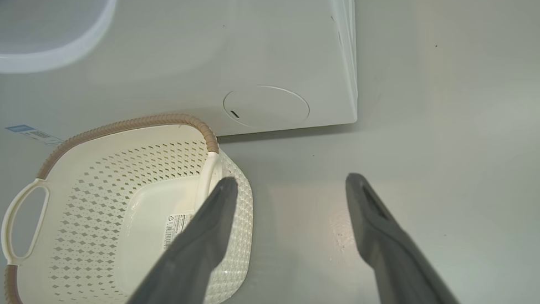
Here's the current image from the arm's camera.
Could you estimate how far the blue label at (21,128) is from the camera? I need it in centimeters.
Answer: 48.2 centimeters
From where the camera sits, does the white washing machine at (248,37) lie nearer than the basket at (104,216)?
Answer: yes
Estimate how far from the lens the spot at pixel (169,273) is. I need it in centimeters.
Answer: 7.0 centimeters
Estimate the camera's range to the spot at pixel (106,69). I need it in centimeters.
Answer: 29.5 centimeters
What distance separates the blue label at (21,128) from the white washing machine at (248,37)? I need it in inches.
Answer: 19.1 inches
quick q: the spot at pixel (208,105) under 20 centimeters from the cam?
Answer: no
